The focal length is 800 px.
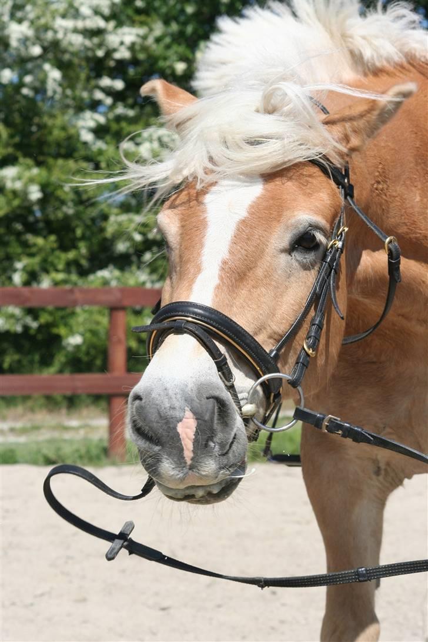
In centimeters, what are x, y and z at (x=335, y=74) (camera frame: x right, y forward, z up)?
(37, 242, 74)

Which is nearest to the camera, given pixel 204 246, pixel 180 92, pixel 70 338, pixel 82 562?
pixel 204 246

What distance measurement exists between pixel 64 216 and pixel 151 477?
7489 mm

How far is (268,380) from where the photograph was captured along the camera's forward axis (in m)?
1.96

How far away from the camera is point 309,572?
4223mm

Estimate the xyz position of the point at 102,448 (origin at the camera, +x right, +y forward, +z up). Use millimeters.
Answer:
(-874, 6234, -998)

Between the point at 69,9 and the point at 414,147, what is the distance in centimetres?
714

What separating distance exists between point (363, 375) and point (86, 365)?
23.3 feet

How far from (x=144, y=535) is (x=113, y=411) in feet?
6.61

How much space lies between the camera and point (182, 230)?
2.05 metres

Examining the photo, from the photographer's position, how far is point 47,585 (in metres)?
3.95

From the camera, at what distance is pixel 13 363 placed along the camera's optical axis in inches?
368

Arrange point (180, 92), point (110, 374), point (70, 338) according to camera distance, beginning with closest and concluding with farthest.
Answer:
point (180, 92)
point (110, 374)
point (70, 338)

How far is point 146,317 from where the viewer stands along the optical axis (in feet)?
29.3

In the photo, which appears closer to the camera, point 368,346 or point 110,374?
point 368,346

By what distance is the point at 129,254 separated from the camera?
363 inches

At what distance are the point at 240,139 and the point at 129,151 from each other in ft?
21.6

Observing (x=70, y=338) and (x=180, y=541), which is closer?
(x=180, y=541)

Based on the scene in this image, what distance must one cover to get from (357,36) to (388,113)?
522mm

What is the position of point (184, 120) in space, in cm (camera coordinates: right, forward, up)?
(-9, 231, 58)

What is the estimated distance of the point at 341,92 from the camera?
7.36ft

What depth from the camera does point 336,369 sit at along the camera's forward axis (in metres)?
2.68

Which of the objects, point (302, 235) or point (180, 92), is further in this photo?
point (180, 92)
